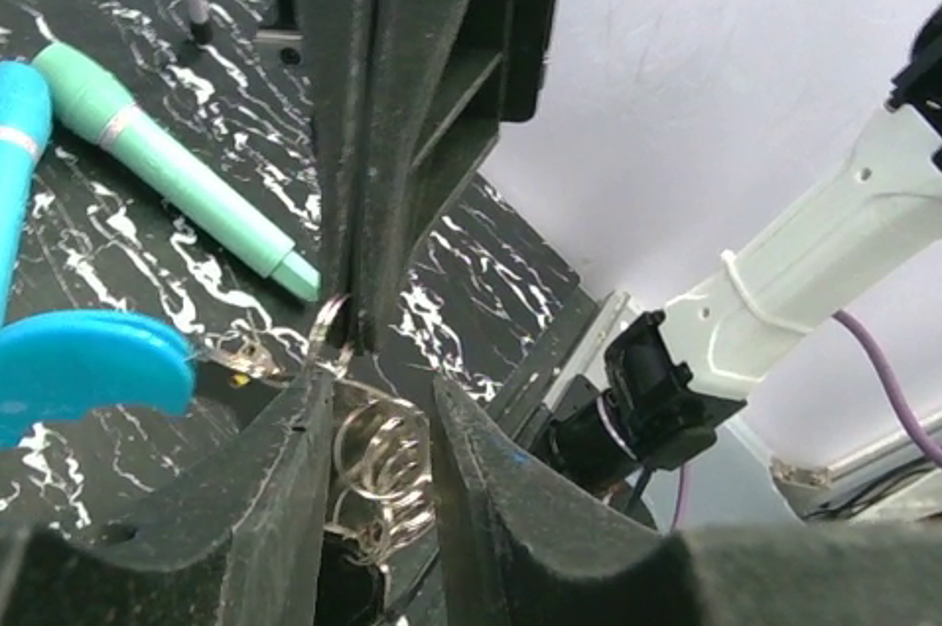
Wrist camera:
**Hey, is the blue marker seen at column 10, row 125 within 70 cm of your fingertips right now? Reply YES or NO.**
YES

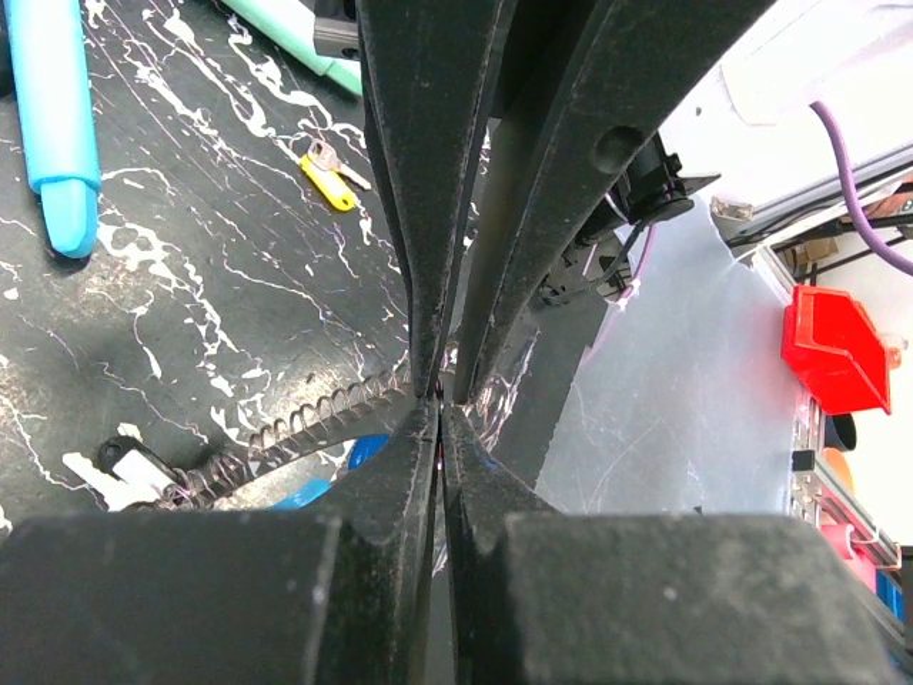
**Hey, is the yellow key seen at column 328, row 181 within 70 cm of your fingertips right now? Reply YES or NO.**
YES

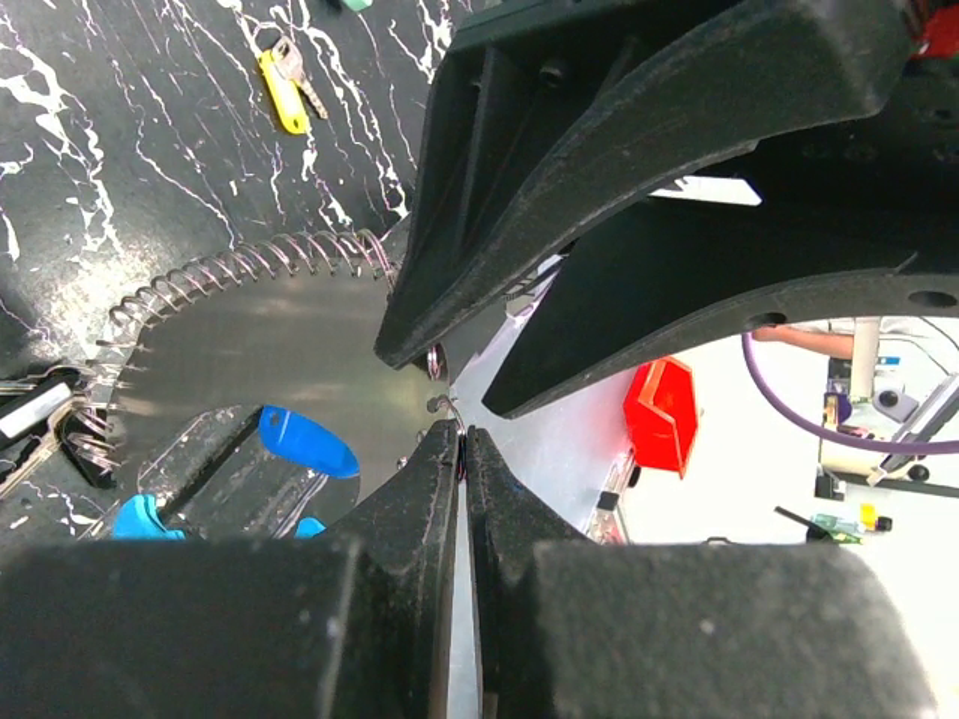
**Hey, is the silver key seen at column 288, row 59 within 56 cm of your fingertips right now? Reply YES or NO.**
YES

